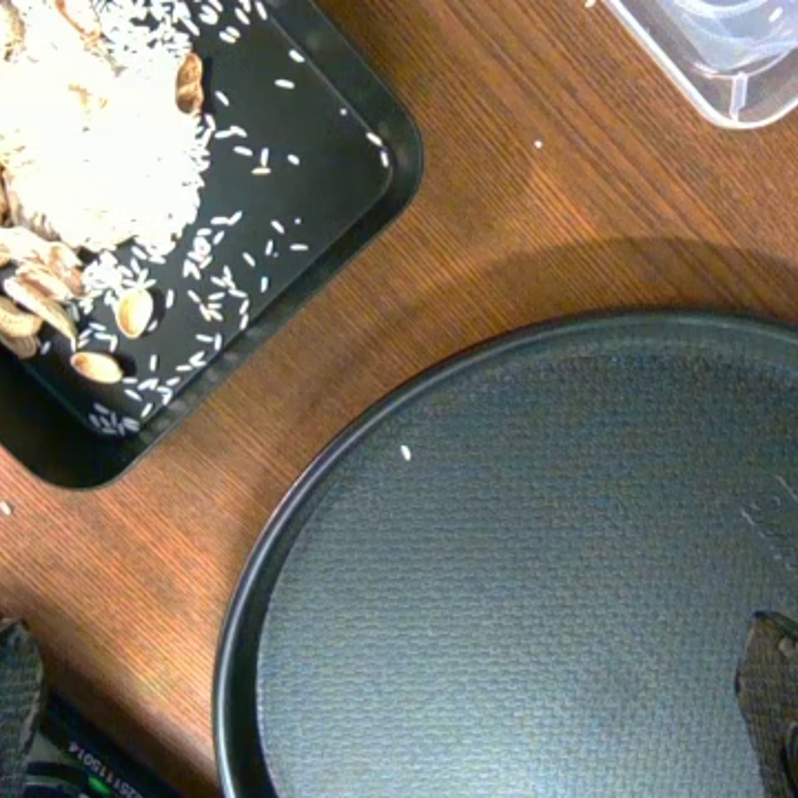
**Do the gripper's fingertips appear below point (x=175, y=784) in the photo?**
no

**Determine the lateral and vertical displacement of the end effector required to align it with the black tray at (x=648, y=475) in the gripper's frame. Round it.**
right by 0.11 m and down by 0.09 m

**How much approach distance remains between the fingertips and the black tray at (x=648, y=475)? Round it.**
0.20 m

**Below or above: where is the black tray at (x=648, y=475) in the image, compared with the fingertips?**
above

